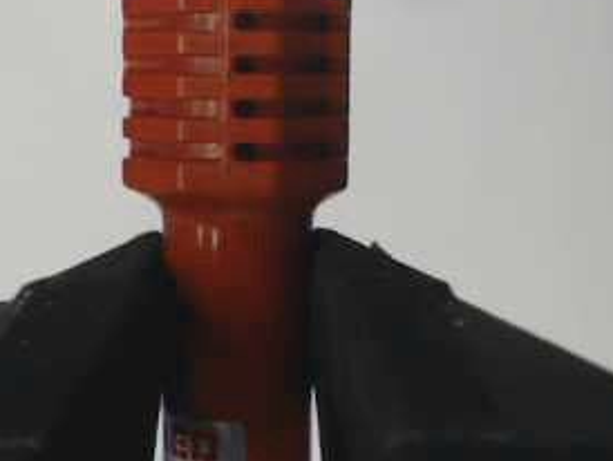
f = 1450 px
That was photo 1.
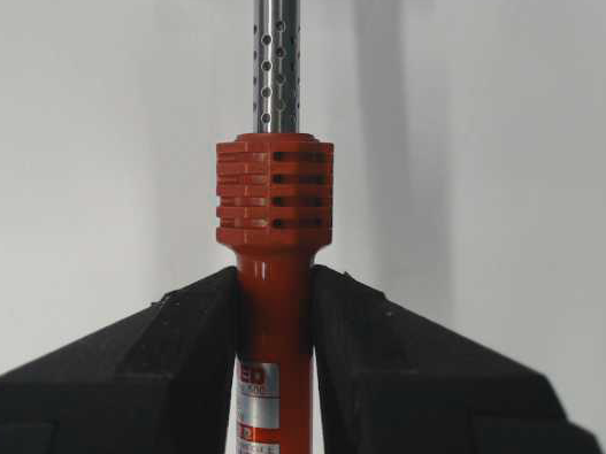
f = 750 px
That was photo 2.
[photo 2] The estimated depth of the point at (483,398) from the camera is 8.1 cm.
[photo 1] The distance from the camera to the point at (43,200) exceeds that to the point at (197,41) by 18.4 cm.
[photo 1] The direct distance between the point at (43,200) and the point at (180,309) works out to 18.7 cm.
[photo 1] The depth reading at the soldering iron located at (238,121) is 14.7 cm.
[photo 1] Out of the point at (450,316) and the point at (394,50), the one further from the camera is the point at (394,50).
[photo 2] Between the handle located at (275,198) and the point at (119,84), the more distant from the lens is the point at (119,84).
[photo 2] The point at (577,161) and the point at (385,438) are 16.9 cm apart.
